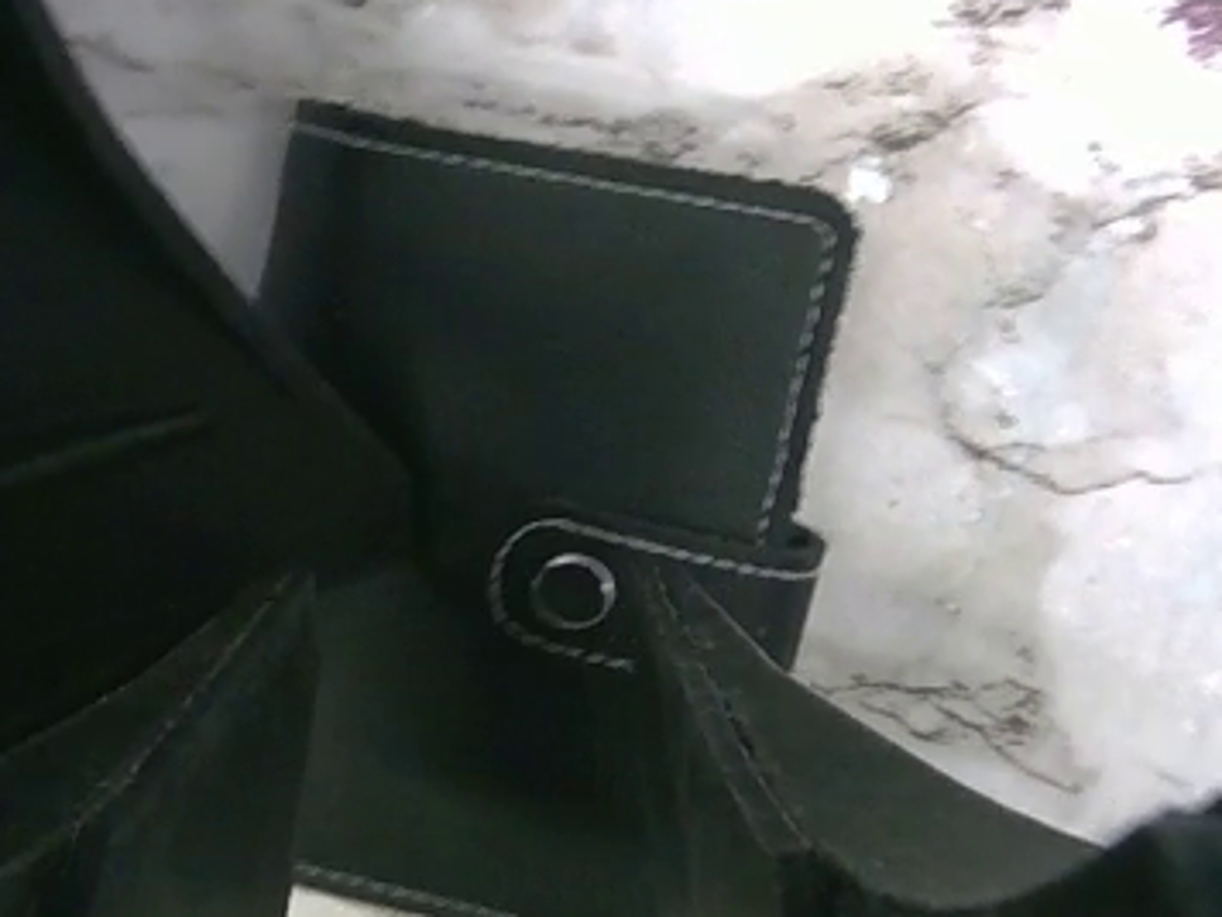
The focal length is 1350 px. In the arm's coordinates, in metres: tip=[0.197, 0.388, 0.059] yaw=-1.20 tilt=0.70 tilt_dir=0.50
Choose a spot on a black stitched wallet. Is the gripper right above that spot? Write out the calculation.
Black stitched wallet: pixel (581, 338)
Where the gripper would land: (491, 552)
Error right in the image ≈ 0.011 m
Error up in the image ≈ 0.027 m
Image right, in the arm's axes = (cos(yaw), sin(yaw)) = (cos(-1.20), sin(-1.20)) = (0.362, -0.932)
Image up, in the arm's axes = (-sin(yaw), cos(yaw)) = (0.932, 0.362)
Move = error right × image right + error up × image up = 0.011 × (0.362, -0.932) + 0.027 × (0.932, 0.362) = (0.029, 0.000) m
Goal = tip + move = (0.197, 0.388) + (0.029, 0.000) = (0.226, 0.388) m
Distance to move = √(0.029² + 0.000²) = 0.029 m
Lined up (within 0.02 m)? 0.029 ≥ 0.02, so no
